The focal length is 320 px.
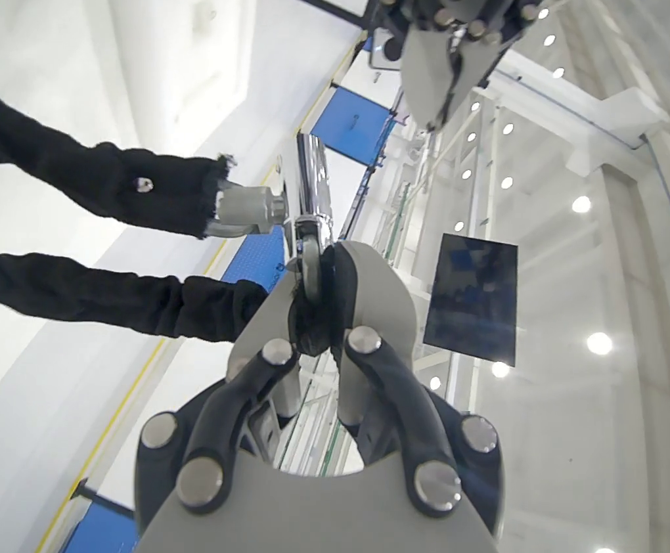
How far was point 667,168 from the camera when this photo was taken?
10.592 ft

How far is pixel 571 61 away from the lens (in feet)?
15.085

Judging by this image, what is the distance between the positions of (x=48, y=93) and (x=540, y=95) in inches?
204.37

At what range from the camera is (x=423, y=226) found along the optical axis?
4.941 meters

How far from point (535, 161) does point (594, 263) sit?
1.876 m

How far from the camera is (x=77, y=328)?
1439 millimetres

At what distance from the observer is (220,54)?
40.5cm

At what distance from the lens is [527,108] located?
4.076 metres

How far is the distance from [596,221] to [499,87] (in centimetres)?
221.3

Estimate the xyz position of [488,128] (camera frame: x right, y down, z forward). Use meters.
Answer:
(2.781, -2.666, 5.550)

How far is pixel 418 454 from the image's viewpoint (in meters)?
0.064

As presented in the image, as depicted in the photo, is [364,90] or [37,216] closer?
[37,216]

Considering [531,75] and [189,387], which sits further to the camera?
[531,75]

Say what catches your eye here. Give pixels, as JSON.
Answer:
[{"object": "black sleeved cable", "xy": [85, 196]}, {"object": "lock", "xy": [314, 175]}]

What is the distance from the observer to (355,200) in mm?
3573

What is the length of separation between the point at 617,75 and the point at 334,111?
4010mm

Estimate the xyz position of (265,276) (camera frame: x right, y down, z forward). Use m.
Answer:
(-0.648, 0.009, 2.997)

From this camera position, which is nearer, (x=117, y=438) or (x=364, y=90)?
(x=117, y=438)
